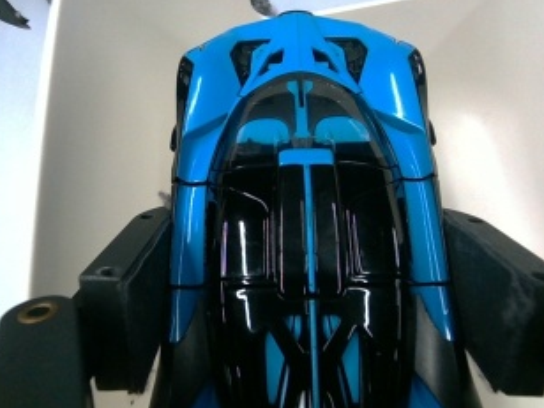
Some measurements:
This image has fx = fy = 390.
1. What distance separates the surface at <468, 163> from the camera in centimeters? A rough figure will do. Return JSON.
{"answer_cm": 22}
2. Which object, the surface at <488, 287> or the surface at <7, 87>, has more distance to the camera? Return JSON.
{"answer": "surface at <7, 87>"}
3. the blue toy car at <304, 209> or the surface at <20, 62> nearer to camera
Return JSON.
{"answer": "blue toy car at <304, 209>"}
